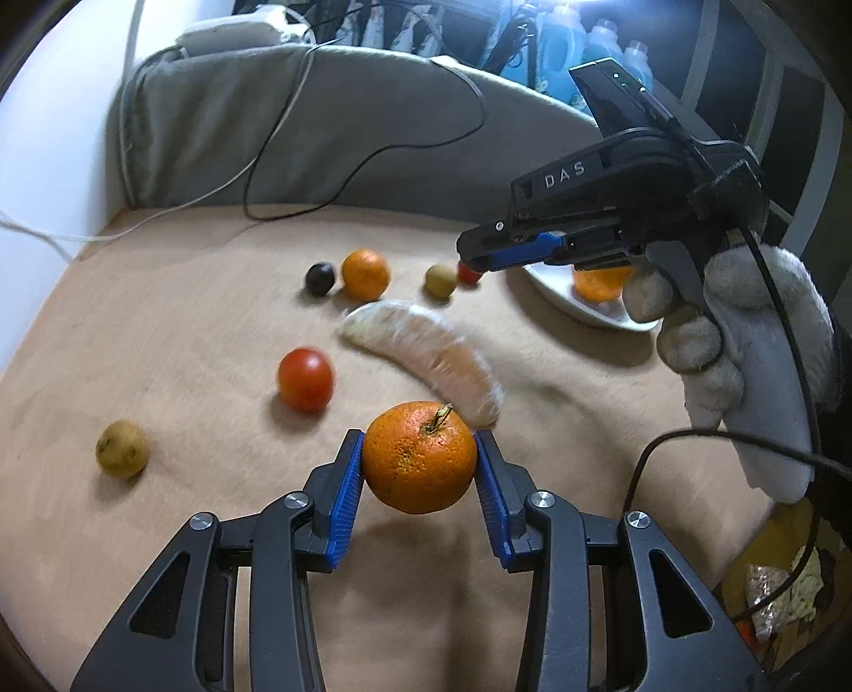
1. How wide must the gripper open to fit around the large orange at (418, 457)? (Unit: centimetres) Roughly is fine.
4 cm.
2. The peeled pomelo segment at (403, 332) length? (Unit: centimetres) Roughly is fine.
10 cm.
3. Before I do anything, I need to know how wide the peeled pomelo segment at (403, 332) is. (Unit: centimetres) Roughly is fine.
3 cm.
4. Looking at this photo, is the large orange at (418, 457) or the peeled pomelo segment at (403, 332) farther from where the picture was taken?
The peeled pomelo segment.
